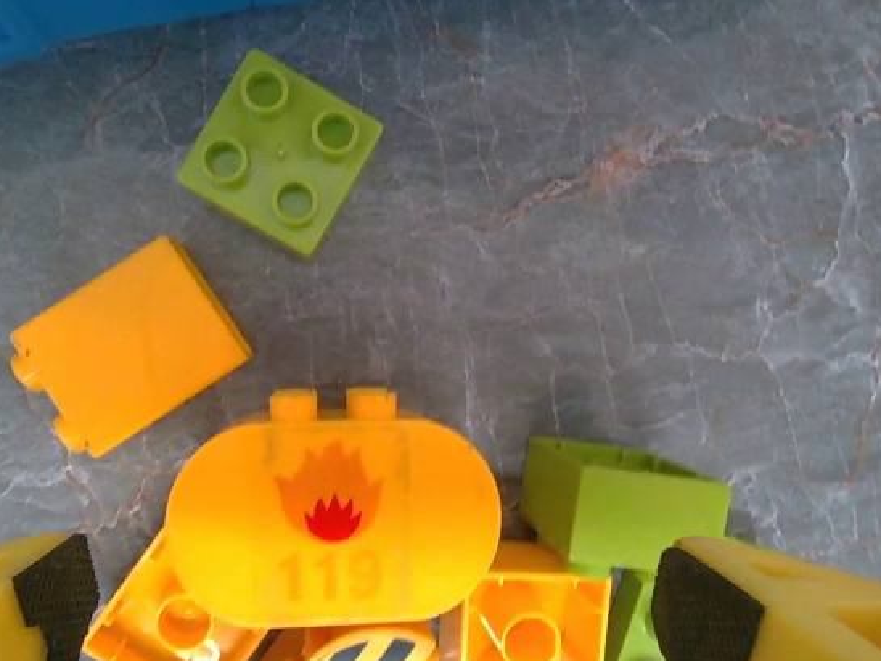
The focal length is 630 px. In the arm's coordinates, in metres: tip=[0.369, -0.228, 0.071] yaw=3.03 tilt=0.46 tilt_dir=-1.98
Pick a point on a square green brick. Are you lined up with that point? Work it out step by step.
Square green brick: pixel (283, 147)
Spot straight below the gripper: (357, 517)
Error right in the picture: about -0.013 m
Error up in the picture: about 0.072 m
Picture right, in the arm's axes = (cos(yaw), sin(yaw)) = (cos(3.03), sin(3.03)) = (-0.994, 0.111)
Picture up, in the arm's axes = (-sin(yaw), cos(yaw)) = (-0.111, -0.994)
Move = error right * picture right + error up * picture up = -0.013 * (-0.994, 0.111) + 0.072 * (-0.111, -0.994) = (0.005, -0.073) m
New position = tip + move = (0.369, -0.228) + (0.005, -0.073) = (0.374, -0.301) m
Length of the move = sqrt(0.005^2 + (-0.073)^2) = 0.073 m
Lined up (within 0.02 m)? 0.073 >= 0.02, so no
